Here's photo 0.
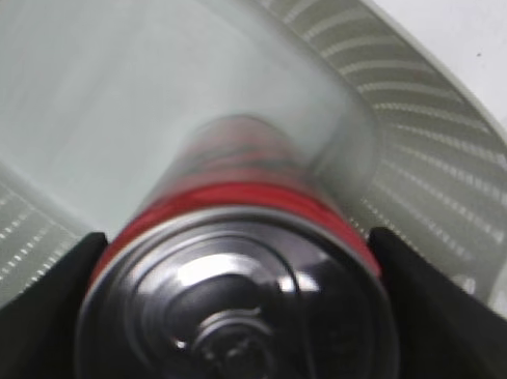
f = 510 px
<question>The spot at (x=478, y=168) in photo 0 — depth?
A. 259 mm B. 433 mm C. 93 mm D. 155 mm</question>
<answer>D</answer>
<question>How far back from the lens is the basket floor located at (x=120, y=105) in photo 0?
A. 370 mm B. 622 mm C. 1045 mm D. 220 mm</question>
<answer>D</answer>
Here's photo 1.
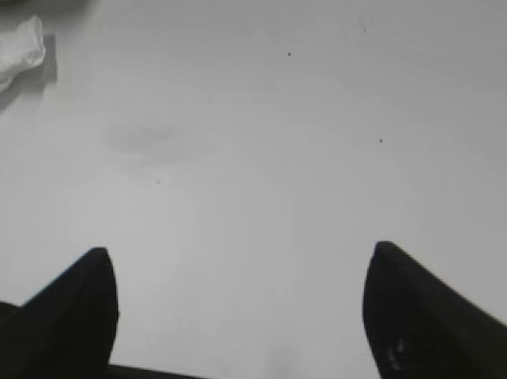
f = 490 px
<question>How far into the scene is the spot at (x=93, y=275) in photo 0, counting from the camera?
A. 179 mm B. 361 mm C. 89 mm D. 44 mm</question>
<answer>C</answer>
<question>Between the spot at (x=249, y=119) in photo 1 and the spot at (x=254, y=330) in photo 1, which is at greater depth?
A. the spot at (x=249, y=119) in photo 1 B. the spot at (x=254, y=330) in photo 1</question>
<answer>A</answer>
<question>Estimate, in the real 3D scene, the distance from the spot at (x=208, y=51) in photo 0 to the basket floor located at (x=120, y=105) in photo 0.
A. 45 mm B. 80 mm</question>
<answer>A</answer>
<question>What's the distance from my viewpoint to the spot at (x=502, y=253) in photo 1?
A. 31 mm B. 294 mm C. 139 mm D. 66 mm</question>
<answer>B</answer>
